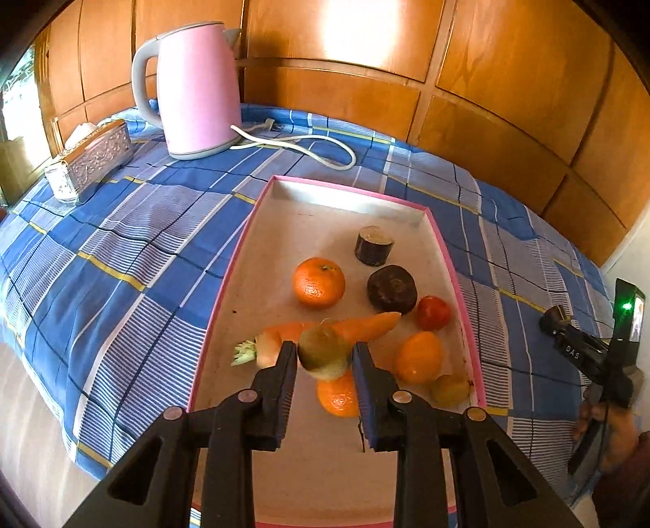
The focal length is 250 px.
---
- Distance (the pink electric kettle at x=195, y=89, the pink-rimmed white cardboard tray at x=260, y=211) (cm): 26
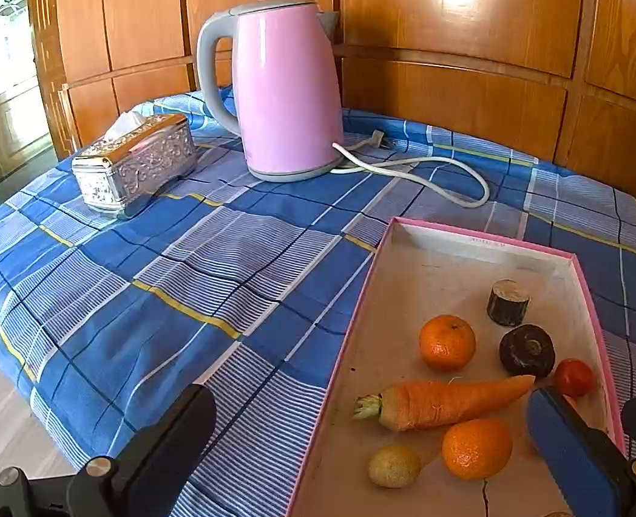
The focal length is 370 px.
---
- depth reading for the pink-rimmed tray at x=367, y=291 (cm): 28
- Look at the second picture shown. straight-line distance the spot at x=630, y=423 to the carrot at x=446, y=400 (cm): 11
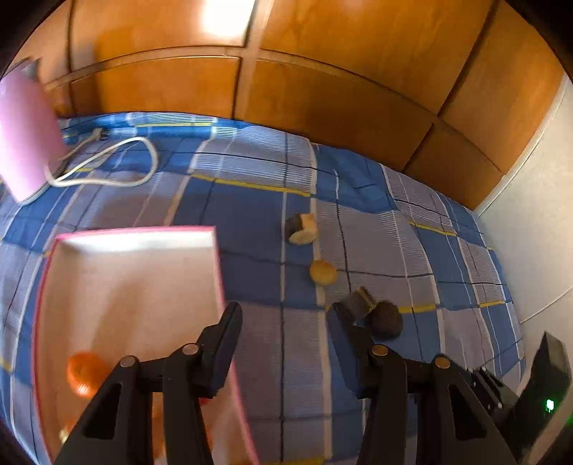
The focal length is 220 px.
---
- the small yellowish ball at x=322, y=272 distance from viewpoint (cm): 22
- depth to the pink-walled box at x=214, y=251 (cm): 18
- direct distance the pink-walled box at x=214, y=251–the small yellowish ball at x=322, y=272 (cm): 11
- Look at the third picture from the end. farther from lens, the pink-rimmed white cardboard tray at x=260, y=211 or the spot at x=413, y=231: spot at x=413, y=231
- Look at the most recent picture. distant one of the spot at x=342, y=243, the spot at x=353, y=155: spot at x=353, y=155
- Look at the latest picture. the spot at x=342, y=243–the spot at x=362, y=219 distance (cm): 6
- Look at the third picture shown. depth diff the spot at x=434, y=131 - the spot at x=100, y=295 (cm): 19
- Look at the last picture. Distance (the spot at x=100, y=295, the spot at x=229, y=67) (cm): 37
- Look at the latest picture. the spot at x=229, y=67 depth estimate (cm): 26
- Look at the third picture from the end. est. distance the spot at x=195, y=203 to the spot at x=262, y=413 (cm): 27
